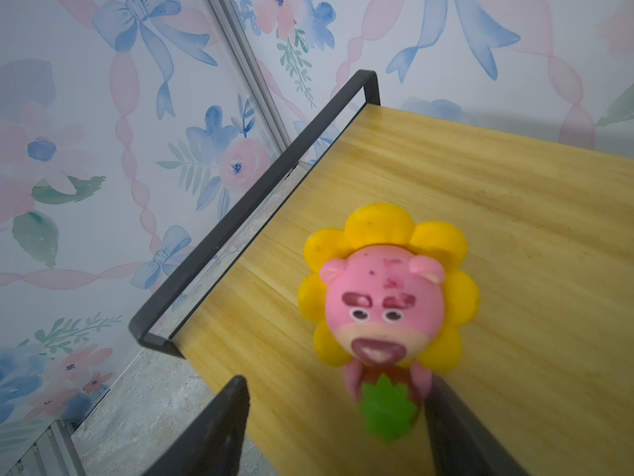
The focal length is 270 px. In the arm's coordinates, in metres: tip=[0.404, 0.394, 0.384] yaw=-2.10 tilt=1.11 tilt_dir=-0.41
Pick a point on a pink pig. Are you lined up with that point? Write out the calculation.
Pink pig: pixel (383, 304)
Where the gripper would land if lowered straight down: (343, 397)
Offset right in the picture: about 0.021 m
Offset up in the picture: about 0.017 m
Picture right, in the arm's axes = (cos(yaw), sin(yaw)) = (cos(-2.10), sin(-2.10)) = (-0.505, -0.863)
Picture up, in the arm's axes = (-sin(yaw), cos(yaw)) = (0.863, -0.505)
Move = offset right * picture right + offset up * picture up = 0.021 * (-0.505, -0.863) + 0.017 * (0.863, -0.505) = (0.004, -0.027) m
Goal = tip + move = (0.404, 0.394) + (0.004, -0.027) = (0.408, 0.367) m
Distance to move = sqrt(0.004^2 + (-0.027)^2) = 0.027 m
Lined up (within 0.02 m)? 0.027 >= 0.02, so no
